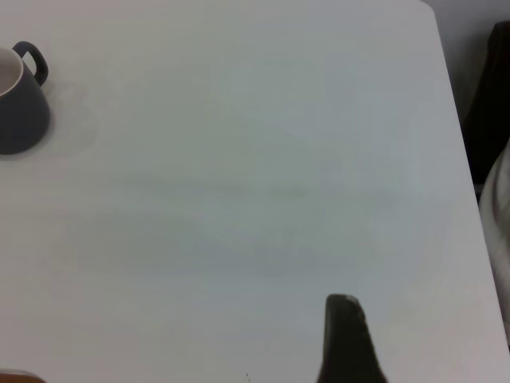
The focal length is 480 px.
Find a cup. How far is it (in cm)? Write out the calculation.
Position in the image: (24, 104)
Opposite edges: (25, 41), (25, 150)
Apparent span = 150 − 41 = 109 px
Real span ≈ 12.1 cm
Depth = focal length × real span ÷ apparent span = 480 × 12.1 ÷ 109 = 53.3 cm
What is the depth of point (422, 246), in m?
0.493
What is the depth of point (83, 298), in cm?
46.0
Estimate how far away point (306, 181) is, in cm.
52.5
